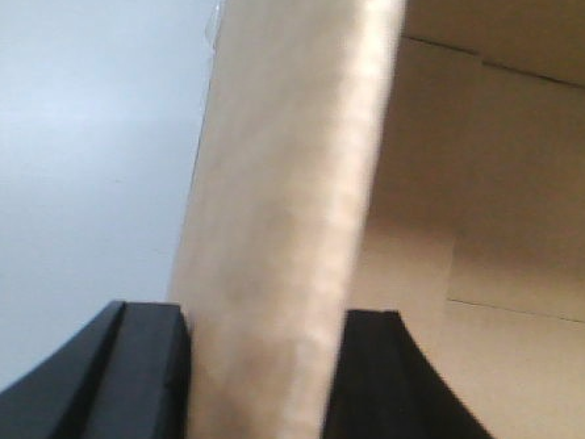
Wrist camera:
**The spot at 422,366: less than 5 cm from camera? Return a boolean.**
false

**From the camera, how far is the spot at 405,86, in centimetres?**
Estimated at 34.9 cm.

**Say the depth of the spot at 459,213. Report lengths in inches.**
I'd say 14.0 in.

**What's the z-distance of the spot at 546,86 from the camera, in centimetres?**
Approximately 37.8 cm.

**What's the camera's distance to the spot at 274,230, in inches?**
Depth: 3.2 in.

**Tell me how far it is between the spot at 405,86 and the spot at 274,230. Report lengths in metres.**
About 0.283 m, straight-line.

